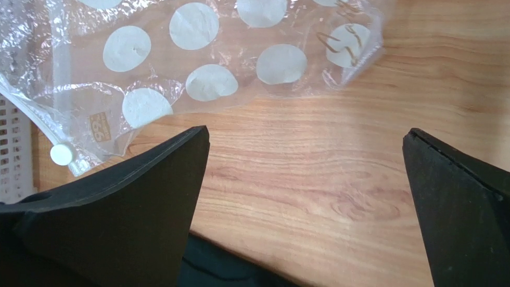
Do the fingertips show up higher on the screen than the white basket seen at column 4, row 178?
Yes

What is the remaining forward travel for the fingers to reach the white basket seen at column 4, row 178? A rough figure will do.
8 cm

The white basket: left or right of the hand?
Left

